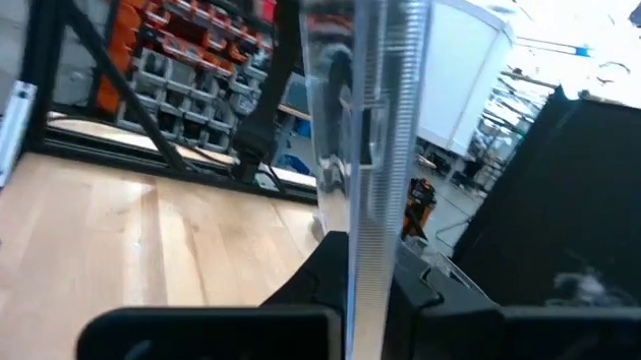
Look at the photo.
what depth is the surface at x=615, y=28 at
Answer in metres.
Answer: Around 2.870 metres.
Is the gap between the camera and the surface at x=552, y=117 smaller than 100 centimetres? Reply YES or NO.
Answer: NO
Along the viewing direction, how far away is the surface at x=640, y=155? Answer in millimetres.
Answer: I'd estimate 1696 millimetres.
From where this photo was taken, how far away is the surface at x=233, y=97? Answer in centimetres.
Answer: That's 207.0 centimetres.
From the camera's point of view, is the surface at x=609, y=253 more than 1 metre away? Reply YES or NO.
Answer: YES
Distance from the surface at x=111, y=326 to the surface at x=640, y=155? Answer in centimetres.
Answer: I'd say 238.0 centimetres.
